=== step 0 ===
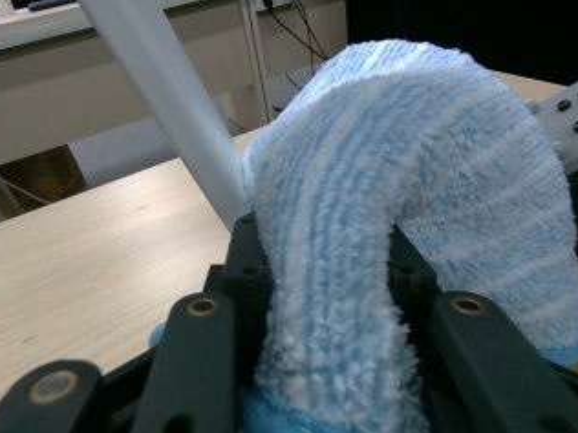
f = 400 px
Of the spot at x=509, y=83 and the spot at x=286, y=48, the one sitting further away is the spot at x=286, y=48.
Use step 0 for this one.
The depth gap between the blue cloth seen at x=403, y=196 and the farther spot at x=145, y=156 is 197.3cm.
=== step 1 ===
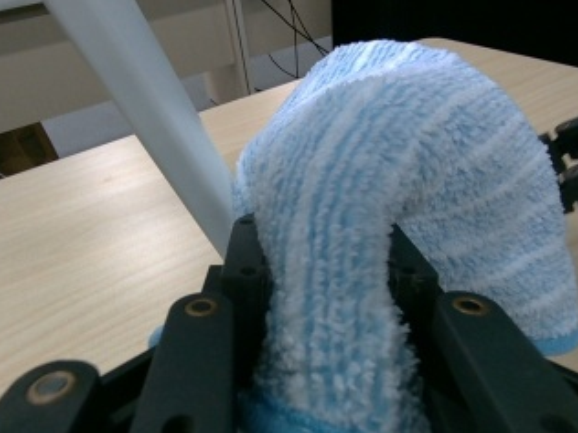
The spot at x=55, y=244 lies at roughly 31.1cm from the camera.
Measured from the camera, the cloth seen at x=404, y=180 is 8.8cm away.
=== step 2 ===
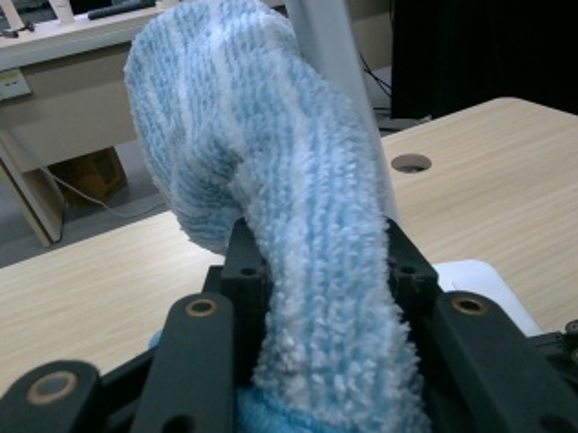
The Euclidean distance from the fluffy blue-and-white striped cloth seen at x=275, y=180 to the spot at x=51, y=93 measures 156.3cm.
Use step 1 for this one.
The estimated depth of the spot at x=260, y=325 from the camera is 7.9cm.
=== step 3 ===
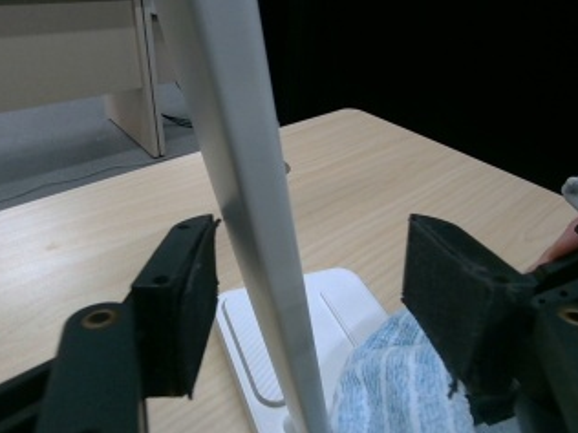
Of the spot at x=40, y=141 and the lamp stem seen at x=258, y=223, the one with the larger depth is the spot at x=40, y=141.
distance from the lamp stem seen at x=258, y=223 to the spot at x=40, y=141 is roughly 215.5cm
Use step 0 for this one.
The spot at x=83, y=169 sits 203.9cm from the camera.
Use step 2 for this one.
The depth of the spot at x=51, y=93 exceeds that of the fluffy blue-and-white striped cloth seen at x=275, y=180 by 126.3cm.
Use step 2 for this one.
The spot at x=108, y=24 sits 132.4cm from the camera.
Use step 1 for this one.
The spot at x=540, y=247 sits 9.8cm from the camera.
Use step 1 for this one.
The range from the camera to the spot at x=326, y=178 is 8.3cm.
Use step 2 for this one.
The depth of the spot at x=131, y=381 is 6.8cm.
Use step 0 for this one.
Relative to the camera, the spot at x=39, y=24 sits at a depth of 122.2cm.
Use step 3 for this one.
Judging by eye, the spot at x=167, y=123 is 207.0cm from the camera.
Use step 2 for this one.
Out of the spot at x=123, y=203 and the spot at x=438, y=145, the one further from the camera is the spot at x=123, y=203.
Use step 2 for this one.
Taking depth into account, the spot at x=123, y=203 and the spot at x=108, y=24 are 78.5cm apart.
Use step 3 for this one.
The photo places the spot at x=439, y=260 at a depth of 8.6cm.
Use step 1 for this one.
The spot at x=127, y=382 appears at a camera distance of 6.7cm.
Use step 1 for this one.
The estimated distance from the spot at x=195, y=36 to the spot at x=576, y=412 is 166.9cm.
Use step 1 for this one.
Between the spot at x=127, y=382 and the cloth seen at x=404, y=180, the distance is 6.8cm.
